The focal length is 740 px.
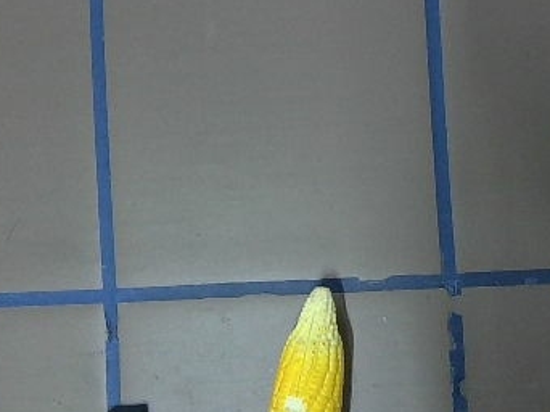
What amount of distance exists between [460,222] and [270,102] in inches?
6.12

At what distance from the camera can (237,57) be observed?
0.523m

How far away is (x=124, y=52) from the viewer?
0.534 meters

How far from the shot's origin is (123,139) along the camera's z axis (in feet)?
1.759

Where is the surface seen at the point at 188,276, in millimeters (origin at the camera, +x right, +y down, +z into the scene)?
(-60, 49, 532)

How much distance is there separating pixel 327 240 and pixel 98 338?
17.6cm

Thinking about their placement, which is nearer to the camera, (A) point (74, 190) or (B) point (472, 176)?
(B) point (472, 176)

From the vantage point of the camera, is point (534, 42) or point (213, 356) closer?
point (534, 42)

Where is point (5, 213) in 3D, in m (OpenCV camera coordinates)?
(-0.194, 0.005, 0.550)

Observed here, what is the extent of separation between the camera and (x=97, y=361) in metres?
0.543

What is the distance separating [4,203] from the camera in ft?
1.804

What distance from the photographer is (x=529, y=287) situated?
49.8 cm

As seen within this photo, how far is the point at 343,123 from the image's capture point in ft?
1.684

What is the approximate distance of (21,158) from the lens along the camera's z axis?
21.55 inches

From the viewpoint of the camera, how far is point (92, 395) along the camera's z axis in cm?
54.4

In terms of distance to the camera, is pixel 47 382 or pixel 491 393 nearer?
pixel 491 393

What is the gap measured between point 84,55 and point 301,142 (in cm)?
17.0

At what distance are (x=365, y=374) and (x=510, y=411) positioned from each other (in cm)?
9.9

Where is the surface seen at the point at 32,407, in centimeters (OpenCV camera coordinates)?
(-17.1, 14.2, 55.0)

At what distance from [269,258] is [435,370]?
136 millimetres

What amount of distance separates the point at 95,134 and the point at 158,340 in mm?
153
